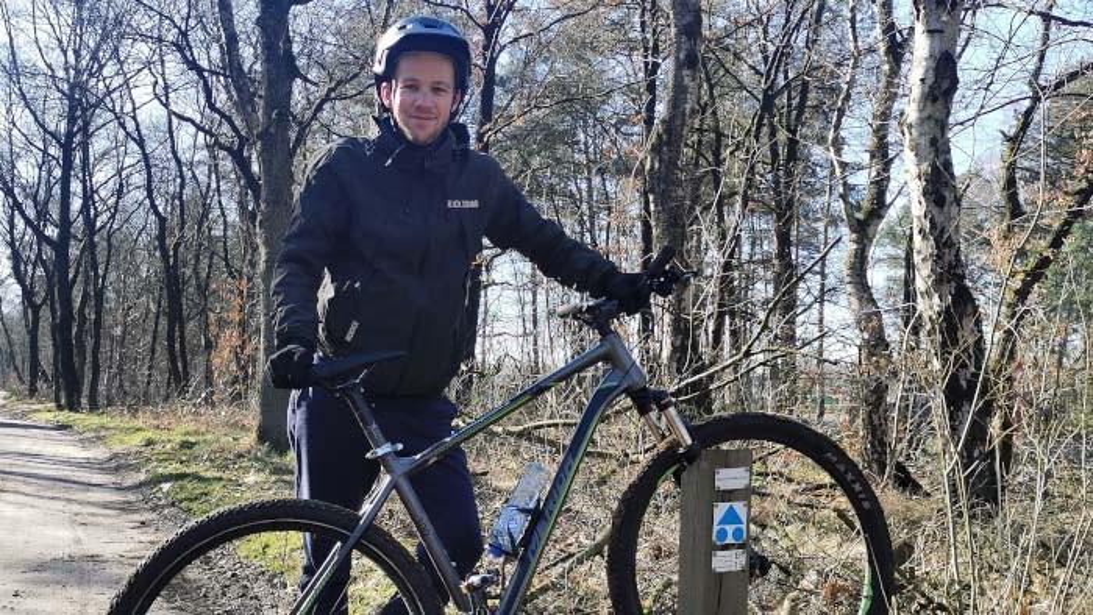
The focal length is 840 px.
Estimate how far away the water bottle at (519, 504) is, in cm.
252.9
